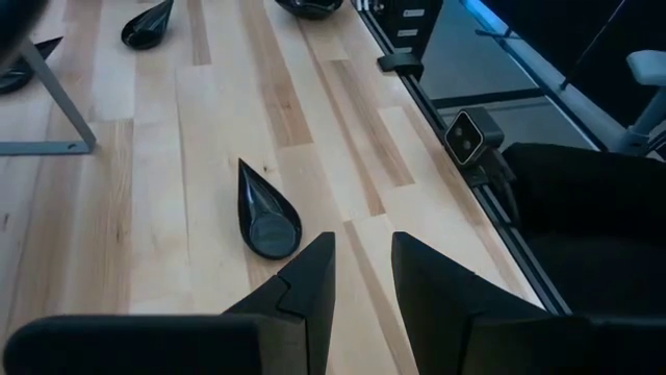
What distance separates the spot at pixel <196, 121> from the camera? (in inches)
About 14.1 inches from the camera.

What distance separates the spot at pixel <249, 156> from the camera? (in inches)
About 13.4 inches from the camera.

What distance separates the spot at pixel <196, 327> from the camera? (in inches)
About 1.4 inches from the camera.

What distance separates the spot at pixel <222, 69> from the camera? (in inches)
About 16.2 inches from the camera.

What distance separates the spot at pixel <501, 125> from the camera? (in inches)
About 66.0 inches from the camera.

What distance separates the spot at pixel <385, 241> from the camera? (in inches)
About 11.9 inches from the camera.

